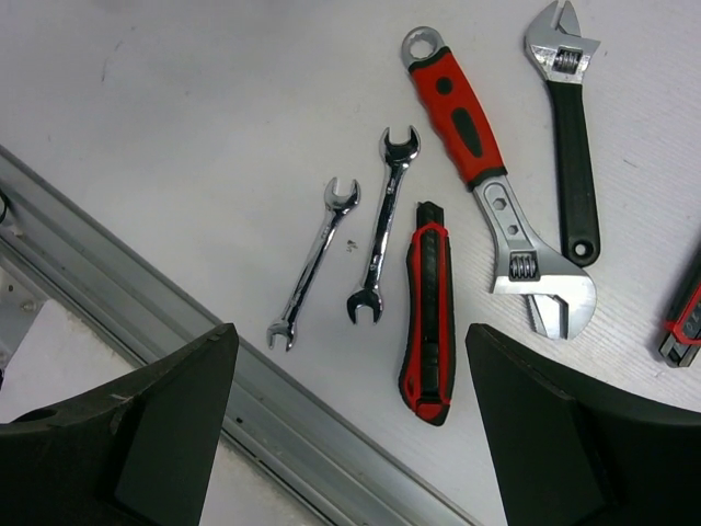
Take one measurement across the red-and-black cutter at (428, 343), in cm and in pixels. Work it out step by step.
Real span ≈ 15.5 cm
Edges: (424, 420), (437, 206)
Span in the image = √((437 - 424)² + (420 - 206)²) = 214 px
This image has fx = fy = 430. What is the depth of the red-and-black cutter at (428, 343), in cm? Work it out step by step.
Distance from the camera = focal length · real span / span in the image = 430 · 15.5 / 214 = 31.1 cm
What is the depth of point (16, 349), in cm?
40.7
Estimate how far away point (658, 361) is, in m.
0.29
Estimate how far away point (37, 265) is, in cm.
42.4
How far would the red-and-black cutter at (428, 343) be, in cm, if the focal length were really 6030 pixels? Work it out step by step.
Distance from the camera = focal length · real span / span in the image = 6030 · 15.5 / 214 = 436.8 cm
